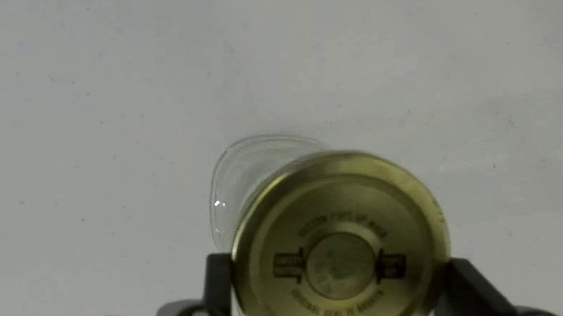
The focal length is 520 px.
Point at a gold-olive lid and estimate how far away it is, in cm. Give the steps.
Pixel: (342, 232)
Edge pixels: (238, 226), (439, 289)
Apparent span = √((439 - 238)² + (289 - 226)²) = 211 px
Real span ≈ 6.5 cm
Depth = focal length · real span / apparent span = 520 · 6.5 / 211 = 16.0 cm
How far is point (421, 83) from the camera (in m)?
0.331
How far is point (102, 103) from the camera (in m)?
0.308
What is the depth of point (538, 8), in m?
0.328
